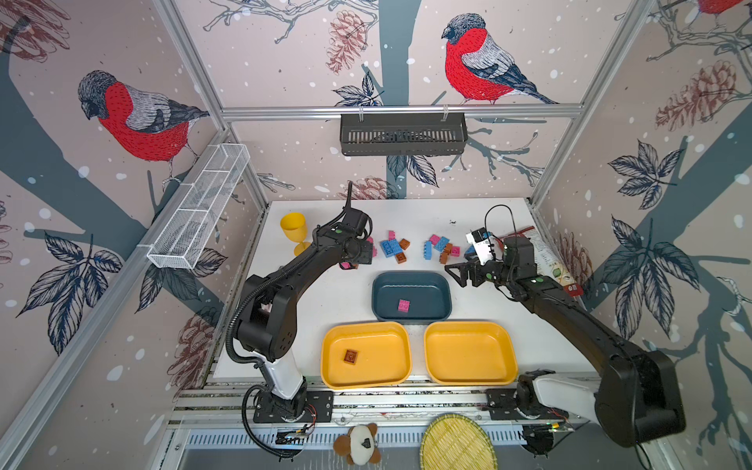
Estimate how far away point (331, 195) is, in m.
1.27
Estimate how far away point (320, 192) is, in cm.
125.5
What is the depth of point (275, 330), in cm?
47.1
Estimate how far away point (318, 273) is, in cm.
59.6
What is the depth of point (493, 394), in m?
0.76
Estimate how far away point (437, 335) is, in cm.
86.6
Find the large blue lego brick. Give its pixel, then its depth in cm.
(391, 247), 107.2 cm
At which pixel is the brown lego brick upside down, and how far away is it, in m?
(350, 356), 0.812 m
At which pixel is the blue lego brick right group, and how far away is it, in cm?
(443, 241), 110.6 cm
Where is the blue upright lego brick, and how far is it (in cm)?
(428, 249), 106.2 cm
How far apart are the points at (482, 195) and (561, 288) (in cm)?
74.3
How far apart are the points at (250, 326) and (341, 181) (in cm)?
82.4
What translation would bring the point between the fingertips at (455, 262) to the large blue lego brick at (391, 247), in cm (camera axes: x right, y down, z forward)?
-18.7, -2.6, 22.8
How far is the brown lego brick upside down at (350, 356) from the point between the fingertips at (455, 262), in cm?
40.8
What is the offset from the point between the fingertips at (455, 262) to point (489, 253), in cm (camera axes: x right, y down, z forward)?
6.5, -3.4, -9.6
